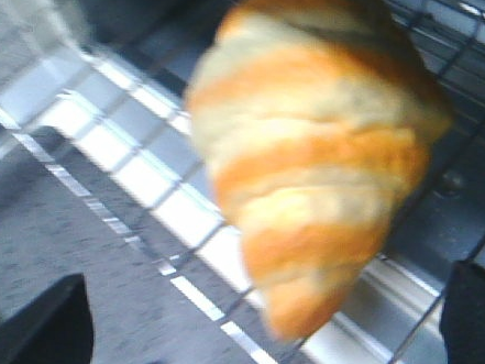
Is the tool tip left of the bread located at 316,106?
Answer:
yes
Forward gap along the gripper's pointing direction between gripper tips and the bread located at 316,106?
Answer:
approx. 6 centimetres
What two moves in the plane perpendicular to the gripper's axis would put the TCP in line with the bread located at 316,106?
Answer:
right: 1 centimetre, up: 3 centimetres
